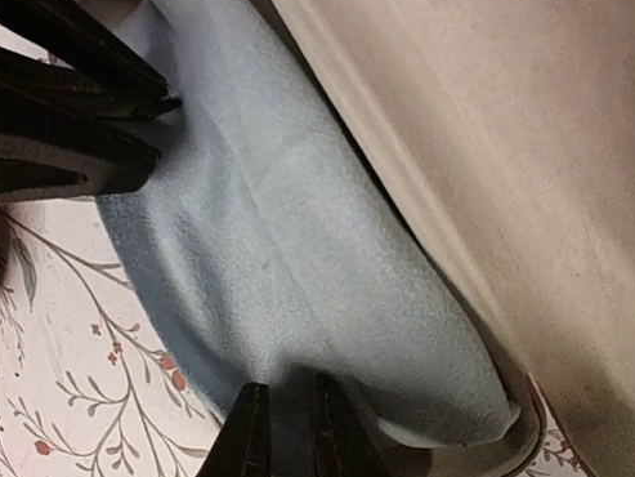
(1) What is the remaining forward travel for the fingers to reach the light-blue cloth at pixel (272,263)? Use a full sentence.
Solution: The fingertips would draw level with the light-blue cloth at pixel (272,263) after a forward move of 18 millimetres.
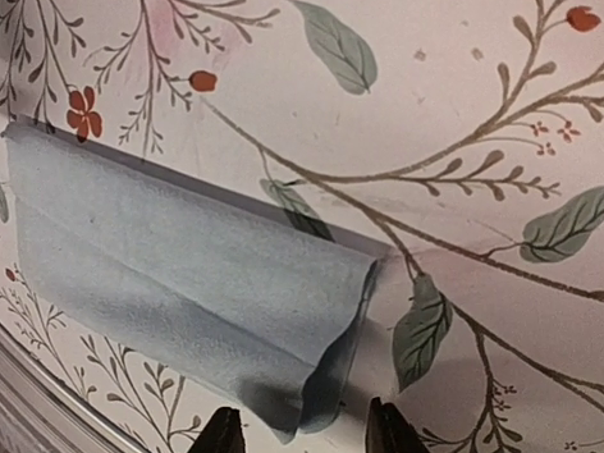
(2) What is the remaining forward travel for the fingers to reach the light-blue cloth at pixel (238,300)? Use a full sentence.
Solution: The fingertips would draw level with the light-blue cloth at pixel (238,300) after a forward move of 26 millimetres.
